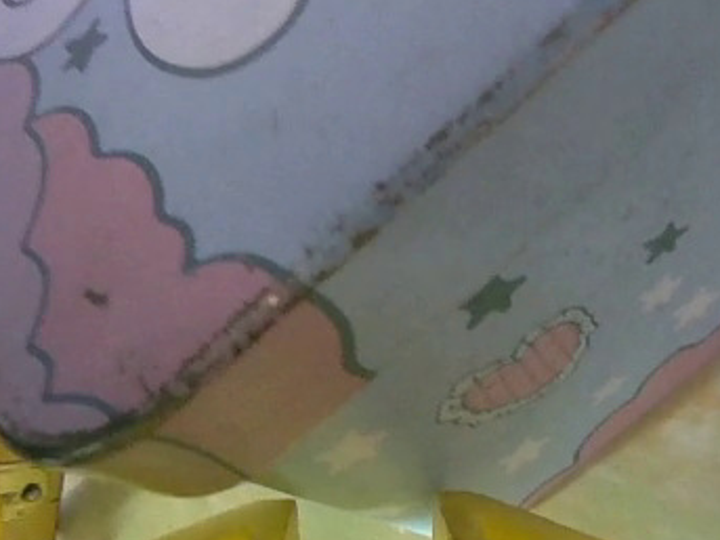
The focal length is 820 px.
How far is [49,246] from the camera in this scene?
67 mm

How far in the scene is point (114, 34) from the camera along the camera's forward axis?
7.4 cm

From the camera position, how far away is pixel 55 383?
62 mm

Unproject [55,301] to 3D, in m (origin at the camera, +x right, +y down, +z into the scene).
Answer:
(-0.024, 0.002, 0.065)

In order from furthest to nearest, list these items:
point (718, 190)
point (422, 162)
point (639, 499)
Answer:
point (639, 499) > point (718, 190) > point (422, 162)

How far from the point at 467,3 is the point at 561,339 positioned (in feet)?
0.12

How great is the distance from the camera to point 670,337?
9.5 centimetres

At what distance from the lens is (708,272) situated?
87mm

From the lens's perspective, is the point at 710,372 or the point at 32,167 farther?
the point at 710,372

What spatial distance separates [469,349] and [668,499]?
5.1 cm

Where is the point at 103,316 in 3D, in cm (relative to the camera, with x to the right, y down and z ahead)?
(-1.9, 0.3, 6.2)

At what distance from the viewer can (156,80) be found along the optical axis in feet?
0.23

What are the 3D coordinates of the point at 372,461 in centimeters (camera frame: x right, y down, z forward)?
(0.1, 1.9, 8.1)

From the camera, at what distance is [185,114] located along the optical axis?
0.214 ft

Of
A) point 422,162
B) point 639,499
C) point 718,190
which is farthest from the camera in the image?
point 639,499

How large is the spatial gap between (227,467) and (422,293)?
0.073ft

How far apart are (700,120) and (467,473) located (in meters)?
0.05

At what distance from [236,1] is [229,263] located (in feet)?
0.08

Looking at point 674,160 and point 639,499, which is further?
point 639,499

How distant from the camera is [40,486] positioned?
14.9 cm

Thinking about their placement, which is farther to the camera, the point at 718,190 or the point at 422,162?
the point at 718,190

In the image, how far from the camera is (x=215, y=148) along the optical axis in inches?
2.45

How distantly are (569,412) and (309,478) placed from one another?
0.112ft
